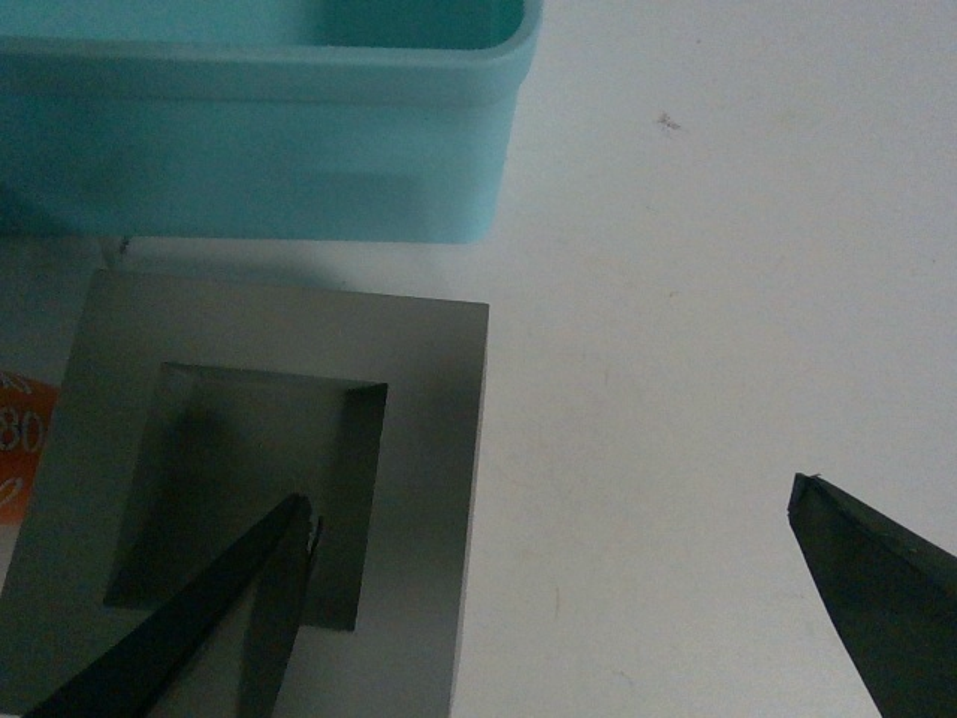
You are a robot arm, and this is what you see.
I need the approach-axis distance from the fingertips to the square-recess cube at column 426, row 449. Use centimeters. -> I'd say 2.7 centimeters.
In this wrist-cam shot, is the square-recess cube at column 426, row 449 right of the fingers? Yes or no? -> no
